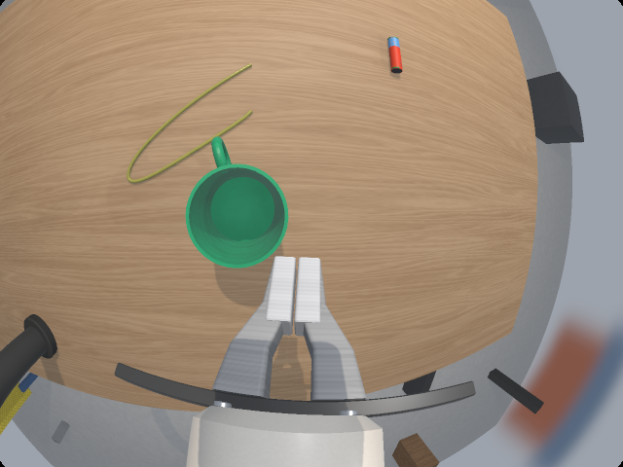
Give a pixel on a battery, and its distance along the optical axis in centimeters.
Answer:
(394, 54), 27.9 centimeters

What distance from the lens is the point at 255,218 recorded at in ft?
0.940

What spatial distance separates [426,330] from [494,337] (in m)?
0.312

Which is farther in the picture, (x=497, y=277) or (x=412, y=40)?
(x=497, y=277)

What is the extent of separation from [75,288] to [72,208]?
12.4cm

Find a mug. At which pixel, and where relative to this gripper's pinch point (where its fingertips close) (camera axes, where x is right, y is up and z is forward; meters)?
(236, 213), offset (-0.085, 0.039, 0.171)

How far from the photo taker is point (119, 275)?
25.5 centimetres

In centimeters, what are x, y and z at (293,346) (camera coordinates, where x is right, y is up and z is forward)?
(-2.7, -17.0, 33.2)

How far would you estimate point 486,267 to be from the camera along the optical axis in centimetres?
41.1

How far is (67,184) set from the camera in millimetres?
213

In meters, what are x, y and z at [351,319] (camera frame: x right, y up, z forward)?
(0.062, -0.131, 0.347)

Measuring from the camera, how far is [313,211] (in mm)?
306

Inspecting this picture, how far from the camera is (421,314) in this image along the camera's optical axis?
0.382m

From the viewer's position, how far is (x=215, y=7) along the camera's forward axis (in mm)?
221

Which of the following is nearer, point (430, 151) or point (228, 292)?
point (228, 292)

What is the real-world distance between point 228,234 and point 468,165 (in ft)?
1.357

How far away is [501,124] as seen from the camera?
1.220ft

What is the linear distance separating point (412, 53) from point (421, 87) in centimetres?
6.8

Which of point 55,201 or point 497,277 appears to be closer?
point 55,201
